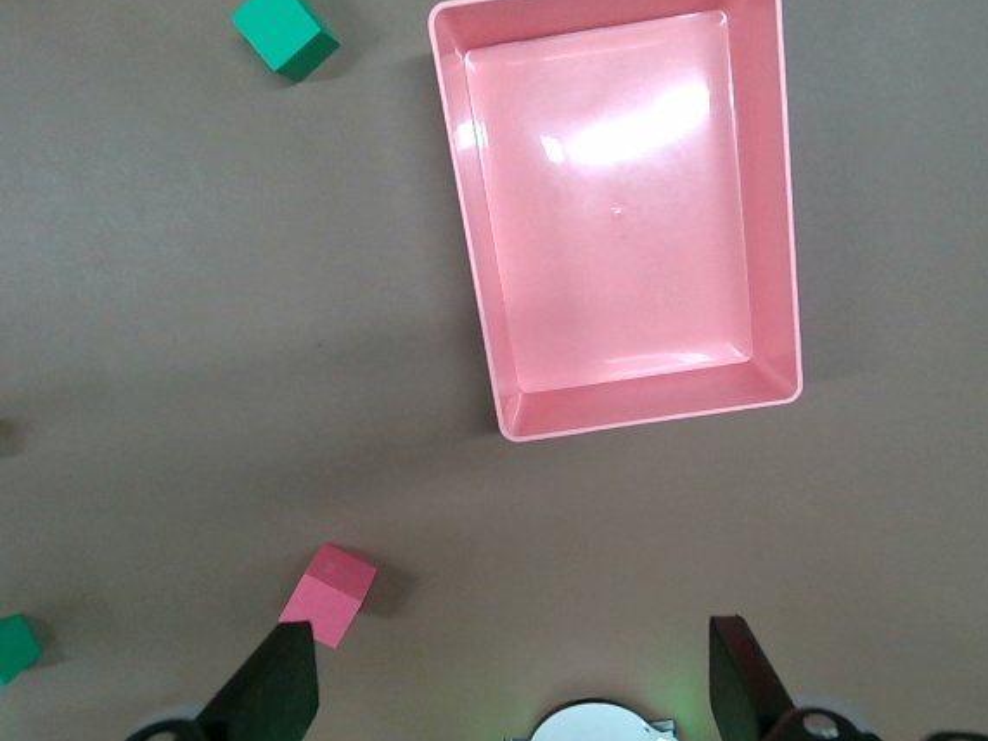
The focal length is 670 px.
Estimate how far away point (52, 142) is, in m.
0.562
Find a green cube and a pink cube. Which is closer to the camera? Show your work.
Green cube: at (286, 33), depth ≈ 49.7 cm
Pink cube: at (333, 589), depth ≈ 61.5 cm
Compare the depths: 49.7 < 61.5
Closer to the camera: green cube
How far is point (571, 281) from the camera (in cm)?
59.8
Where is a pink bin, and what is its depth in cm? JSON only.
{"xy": [616, 113], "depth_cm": 55.8}
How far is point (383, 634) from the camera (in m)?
0.698
